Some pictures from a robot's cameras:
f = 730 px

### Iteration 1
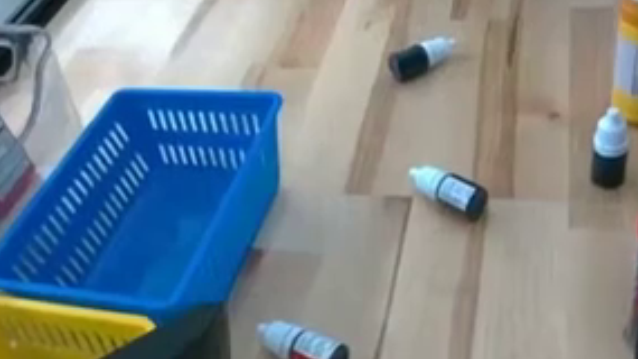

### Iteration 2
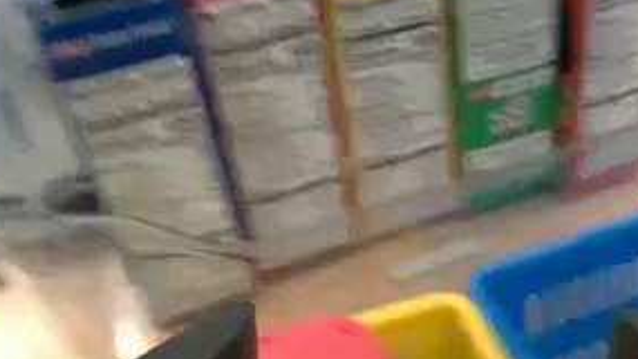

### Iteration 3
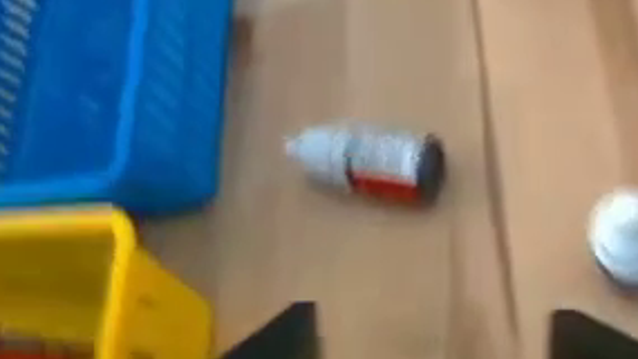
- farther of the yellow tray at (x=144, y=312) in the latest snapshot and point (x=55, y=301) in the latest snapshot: point (x=55, y=301) in the latest snapshot
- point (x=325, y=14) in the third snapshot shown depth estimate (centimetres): 24.3
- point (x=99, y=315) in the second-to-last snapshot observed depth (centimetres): 28.3
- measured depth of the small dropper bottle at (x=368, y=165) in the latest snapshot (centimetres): 19.9
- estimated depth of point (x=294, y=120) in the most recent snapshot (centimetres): 23.5
